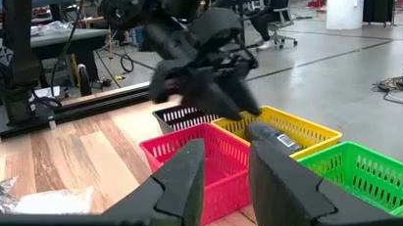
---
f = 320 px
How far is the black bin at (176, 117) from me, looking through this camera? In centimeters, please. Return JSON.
{"result_cm": 58.3}
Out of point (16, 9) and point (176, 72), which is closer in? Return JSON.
{"result": "point (176, 72)"}
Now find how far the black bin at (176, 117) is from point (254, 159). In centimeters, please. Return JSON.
{"result_cm": 49.1}
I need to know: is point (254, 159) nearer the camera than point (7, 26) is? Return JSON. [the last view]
{"result": true}
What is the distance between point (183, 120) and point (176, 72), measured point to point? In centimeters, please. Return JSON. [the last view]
{"result_cm": 23.4}
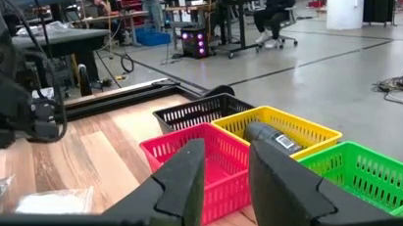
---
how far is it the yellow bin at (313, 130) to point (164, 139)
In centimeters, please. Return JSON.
{"result_cm": 21.1}
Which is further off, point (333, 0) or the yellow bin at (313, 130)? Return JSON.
{"result": "point (333, 0)"}
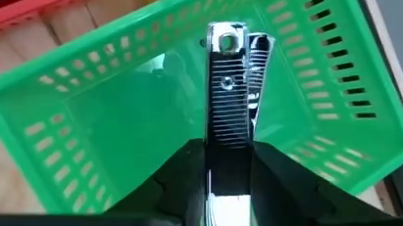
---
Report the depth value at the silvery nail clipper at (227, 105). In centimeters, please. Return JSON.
{"result_cm": 9.7}
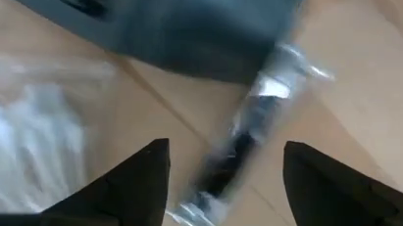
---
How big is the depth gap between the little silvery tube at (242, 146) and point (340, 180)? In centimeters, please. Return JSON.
{"result_cm": 5.1}
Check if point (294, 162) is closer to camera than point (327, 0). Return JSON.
{"result": true}
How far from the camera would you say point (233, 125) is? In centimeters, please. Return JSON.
{"result_cm": 12.4}
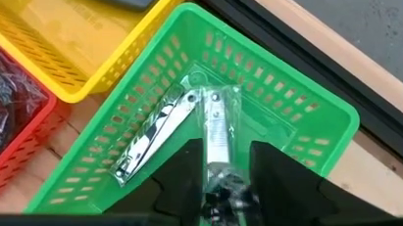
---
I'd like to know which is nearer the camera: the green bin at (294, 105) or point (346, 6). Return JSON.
{"result": "green bin at (294, 105)"}
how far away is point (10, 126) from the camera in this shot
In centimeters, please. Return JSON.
{"result_cm": 19.9}
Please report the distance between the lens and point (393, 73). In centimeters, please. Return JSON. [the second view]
{"result_cm": 344.1}
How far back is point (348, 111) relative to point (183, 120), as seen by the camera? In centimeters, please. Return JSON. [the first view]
{"result_cm": 212.4}
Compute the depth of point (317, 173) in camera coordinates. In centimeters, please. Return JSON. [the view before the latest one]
{"result_cm": 8.1}
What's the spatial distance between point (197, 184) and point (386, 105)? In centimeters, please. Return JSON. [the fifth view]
{"result_cm": 16.0}
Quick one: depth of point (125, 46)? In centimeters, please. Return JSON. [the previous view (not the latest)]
{"result_cm": 8.3}
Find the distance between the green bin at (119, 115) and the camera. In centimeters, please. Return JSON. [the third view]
{"result_cm": 17.3}
